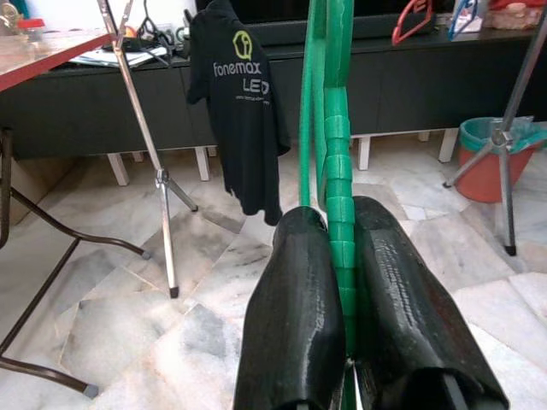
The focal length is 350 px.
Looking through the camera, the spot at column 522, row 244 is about 111.0 cm away.
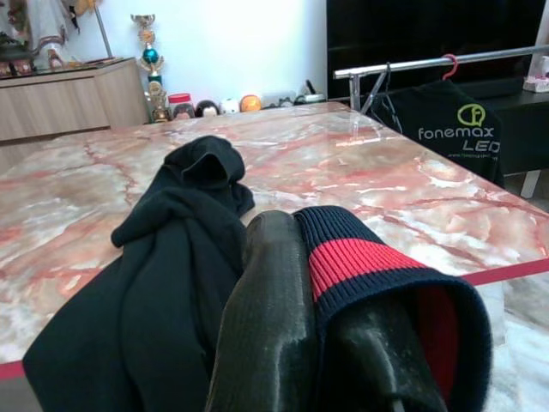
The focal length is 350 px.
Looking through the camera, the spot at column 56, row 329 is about 28.8 cm away.
